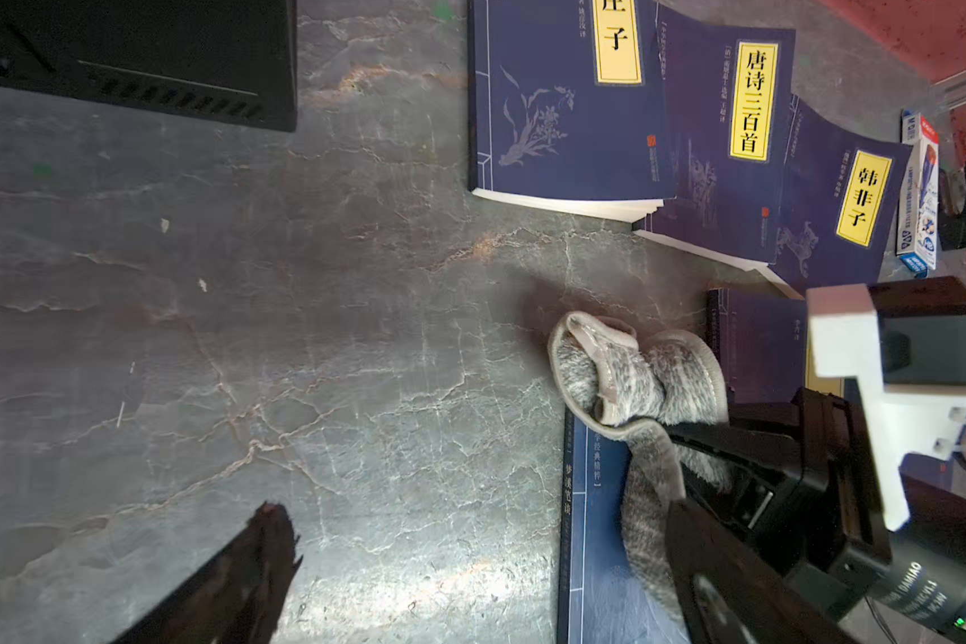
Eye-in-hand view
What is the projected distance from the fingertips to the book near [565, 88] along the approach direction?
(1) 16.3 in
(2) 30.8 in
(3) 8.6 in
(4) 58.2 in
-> 3
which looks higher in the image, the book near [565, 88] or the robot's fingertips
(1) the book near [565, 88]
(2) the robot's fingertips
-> 1
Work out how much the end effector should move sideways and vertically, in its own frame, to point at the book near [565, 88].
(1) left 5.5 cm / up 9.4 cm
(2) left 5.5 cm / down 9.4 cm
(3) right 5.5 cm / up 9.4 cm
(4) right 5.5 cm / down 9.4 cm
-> 3
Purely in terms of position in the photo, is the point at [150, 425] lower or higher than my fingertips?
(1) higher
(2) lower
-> 1
